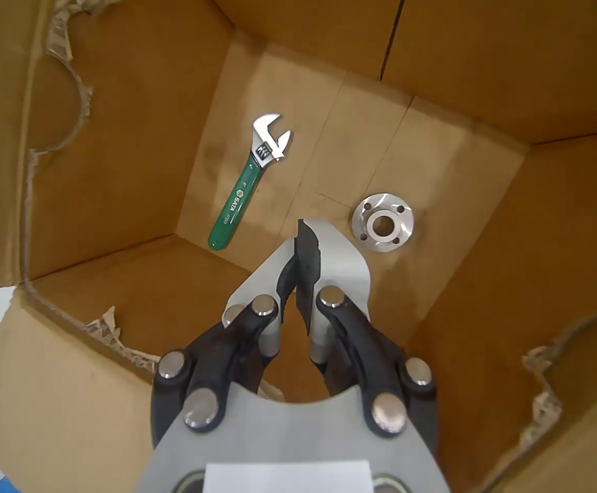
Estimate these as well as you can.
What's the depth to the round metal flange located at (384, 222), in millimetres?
224 mm
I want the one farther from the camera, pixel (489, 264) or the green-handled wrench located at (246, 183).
the green-handled wrench located at (246, 183)
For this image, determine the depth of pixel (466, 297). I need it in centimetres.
20.1 cm
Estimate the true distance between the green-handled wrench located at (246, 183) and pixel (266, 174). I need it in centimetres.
2.1 cm
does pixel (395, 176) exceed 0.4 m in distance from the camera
no
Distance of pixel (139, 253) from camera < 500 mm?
yes
